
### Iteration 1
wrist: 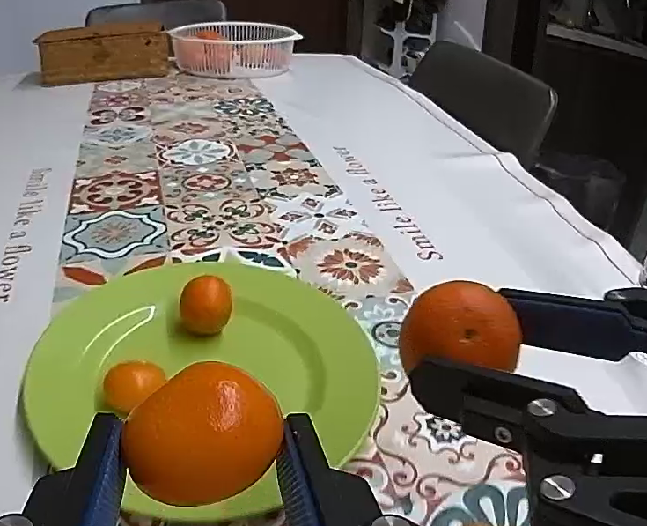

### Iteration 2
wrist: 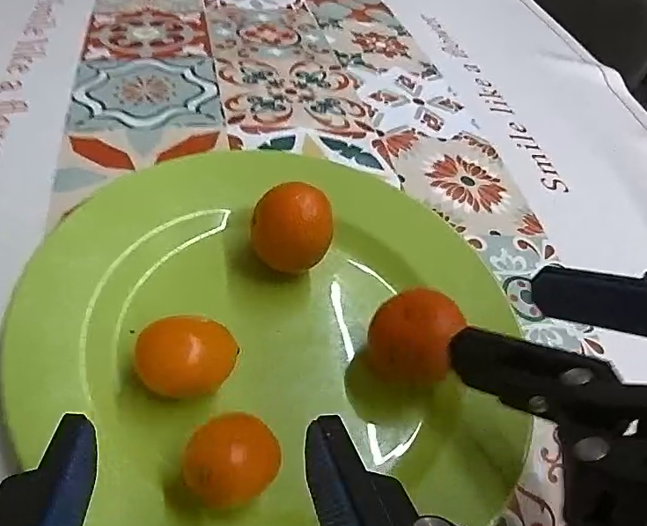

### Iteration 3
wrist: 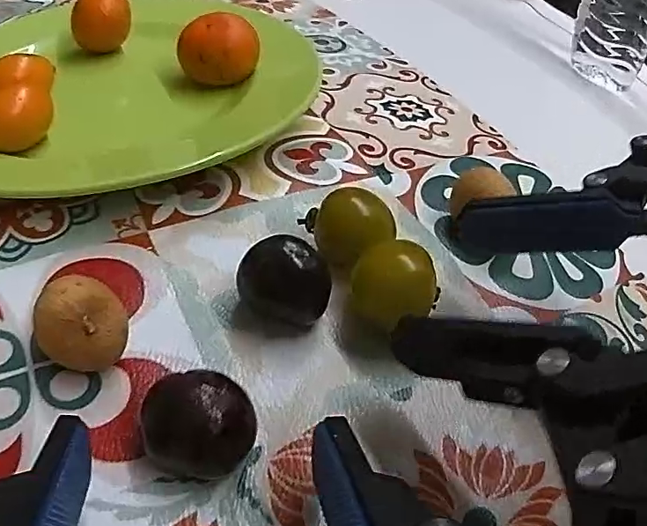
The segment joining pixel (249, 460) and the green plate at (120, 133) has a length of 15.8 cm.
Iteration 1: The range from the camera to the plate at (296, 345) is 36.4 cm.
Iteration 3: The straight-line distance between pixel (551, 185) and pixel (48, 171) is 22.5 cm.
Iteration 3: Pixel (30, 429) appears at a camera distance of 12.7 cm.
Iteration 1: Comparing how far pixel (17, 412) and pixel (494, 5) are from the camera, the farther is pixel (494, 5).
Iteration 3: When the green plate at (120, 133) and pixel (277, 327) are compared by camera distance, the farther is the green plate at (120, 133).
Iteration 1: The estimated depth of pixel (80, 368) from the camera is 31.2 cm.
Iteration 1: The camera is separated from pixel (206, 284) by 35.1 cm.
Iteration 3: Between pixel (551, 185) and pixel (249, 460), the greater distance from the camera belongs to pixel (551, 185).
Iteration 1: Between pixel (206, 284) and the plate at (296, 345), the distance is 7.3 cm.
